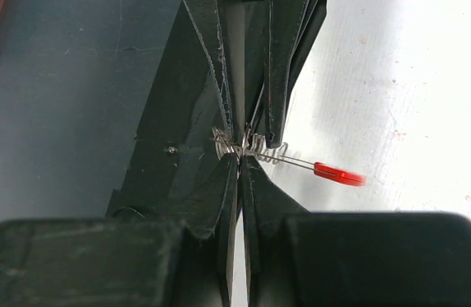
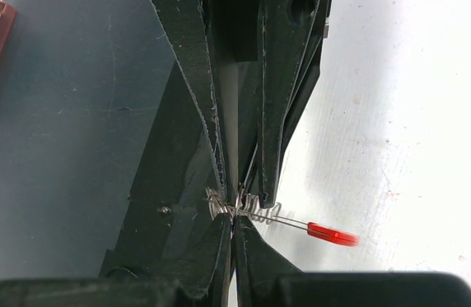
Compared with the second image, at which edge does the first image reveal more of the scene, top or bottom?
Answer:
Bottom.
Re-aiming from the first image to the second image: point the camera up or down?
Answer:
Up.
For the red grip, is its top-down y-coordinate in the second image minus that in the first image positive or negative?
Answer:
Positive.
